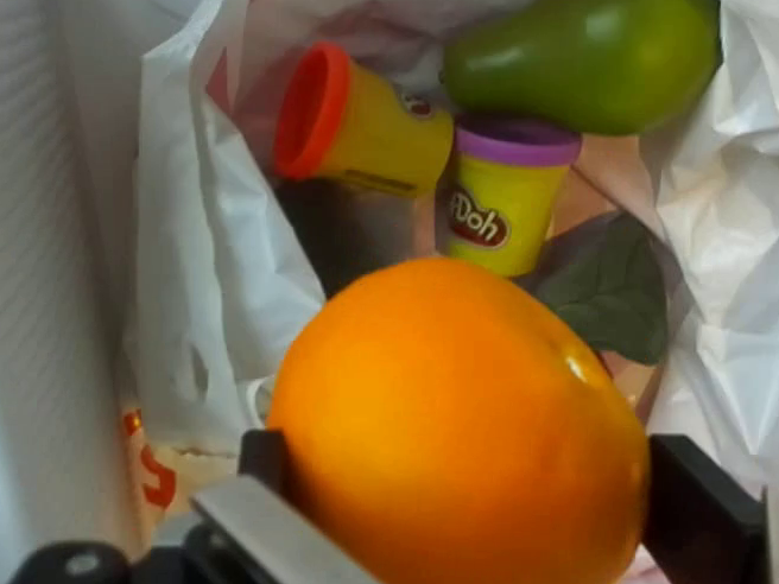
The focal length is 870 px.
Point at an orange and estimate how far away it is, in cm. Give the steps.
Pixel: (453, 417)
Endpoints: (316, 316), (616, 580)
Apparent span = sqrt((616 - 316)**2 + (580 - 316)**2) = 400 px
Real span ~ 7.0 cm
Distance = focal length * real span / apparent span = 870 * 7.0 / 400 = 15.2 cm
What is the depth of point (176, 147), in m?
0.275
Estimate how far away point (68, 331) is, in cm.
27.4
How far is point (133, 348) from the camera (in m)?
0.314
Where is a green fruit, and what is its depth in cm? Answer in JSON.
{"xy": [601, 61], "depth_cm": 29.8}
